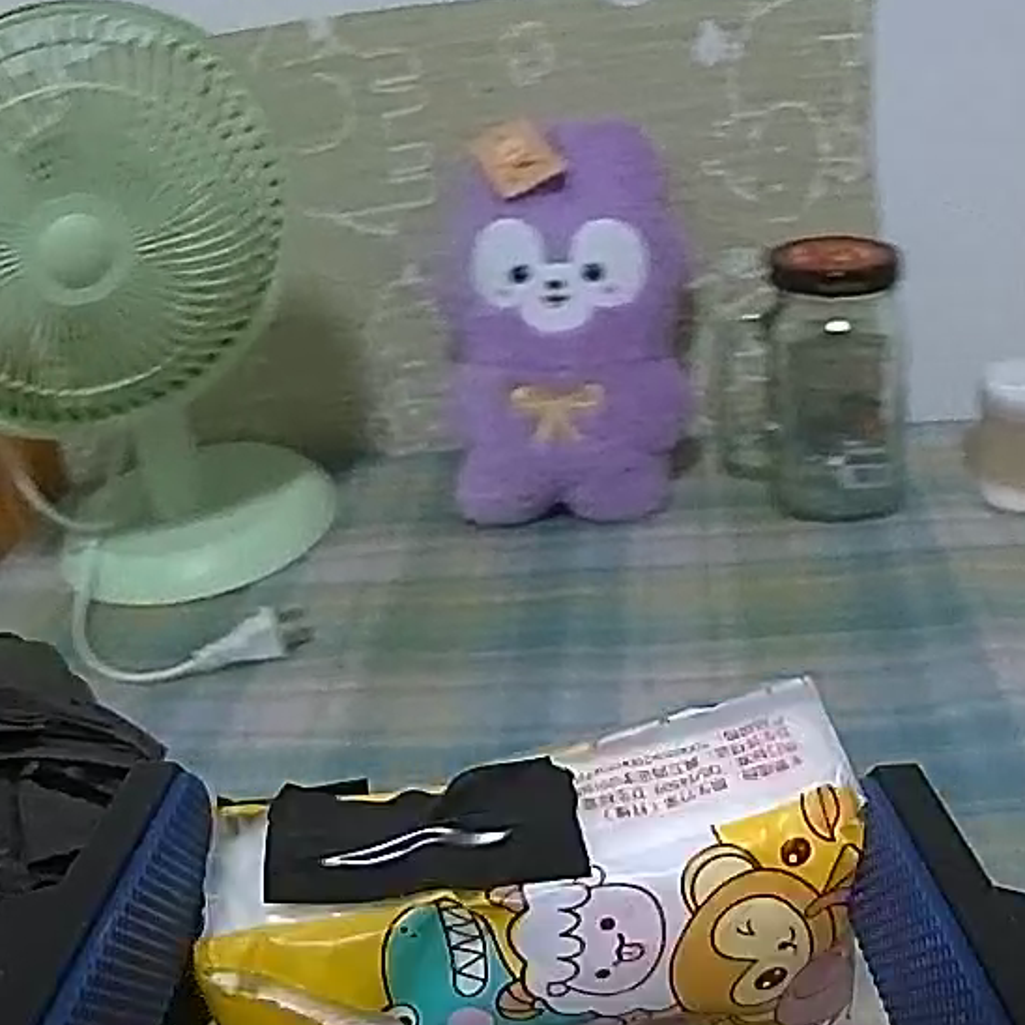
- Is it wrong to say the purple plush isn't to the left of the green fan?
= no
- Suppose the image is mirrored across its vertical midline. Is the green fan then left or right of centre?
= right
